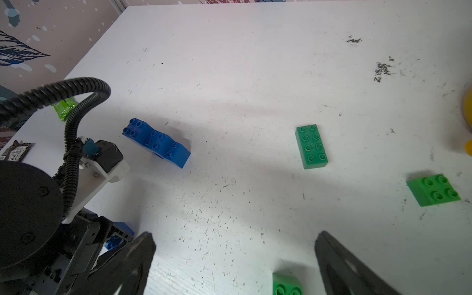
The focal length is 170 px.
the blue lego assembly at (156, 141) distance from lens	11 inches
